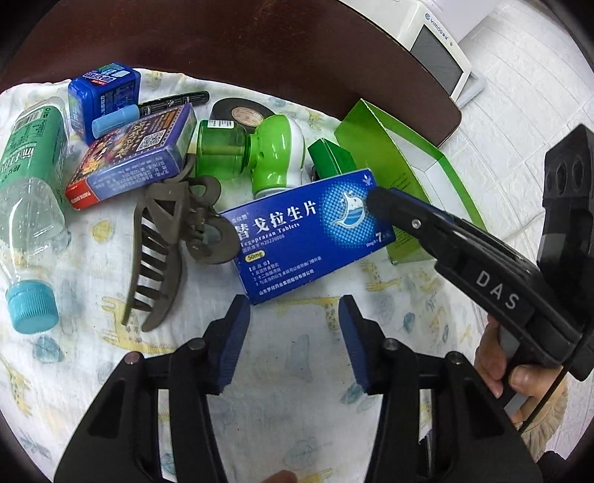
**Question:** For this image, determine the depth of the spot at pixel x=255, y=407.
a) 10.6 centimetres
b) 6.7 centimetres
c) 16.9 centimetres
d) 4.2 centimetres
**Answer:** a

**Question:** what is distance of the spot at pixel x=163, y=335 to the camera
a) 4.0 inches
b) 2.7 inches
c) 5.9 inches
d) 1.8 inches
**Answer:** a

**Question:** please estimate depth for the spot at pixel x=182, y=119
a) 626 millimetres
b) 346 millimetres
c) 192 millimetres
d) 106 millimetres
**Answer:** d

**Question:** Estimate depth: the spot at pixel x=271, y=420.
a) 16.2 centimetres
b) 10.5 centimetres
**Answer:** b

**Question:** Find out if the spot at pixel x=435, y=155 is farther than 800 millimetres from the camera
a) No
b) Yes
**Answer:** a

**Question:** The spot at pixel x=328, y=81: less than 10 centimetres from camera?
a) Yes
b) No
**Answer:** b

